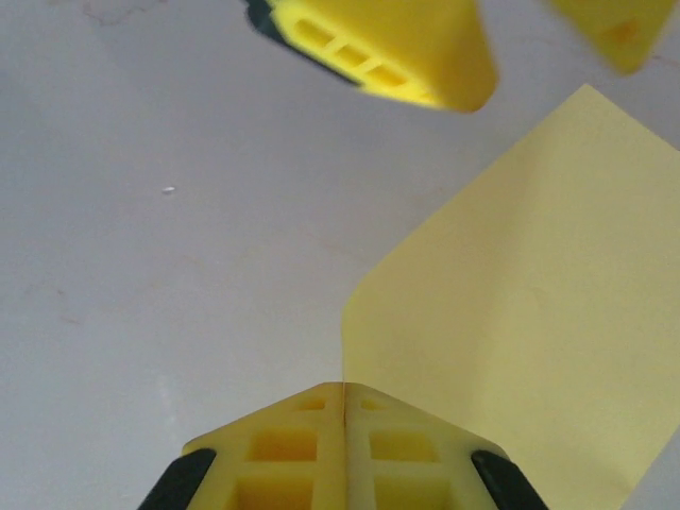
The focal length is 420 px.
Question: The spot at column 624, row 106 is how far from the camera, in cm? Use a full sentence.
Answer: The camera depth at the spot at column 624, row 106 is 19.0 cm.

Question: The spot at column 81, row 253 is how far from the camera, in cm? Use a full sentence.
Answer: The camera depth at the spot at column 81, row 253 is 19.7 cm.

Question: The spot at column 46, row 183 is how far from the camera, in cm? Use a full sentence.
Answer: The camera depth at the spot at column 46, row 183 is 22.1 cm.

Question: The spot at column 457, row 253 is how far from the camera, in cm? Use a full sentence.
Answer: The camera depth at the spot at column 457, row 253 is 16.9 cm.

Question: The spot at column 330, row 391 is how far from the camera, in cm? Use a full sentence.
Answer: The camera depth at the spot at column 330, row 391 is 8.5 cm.

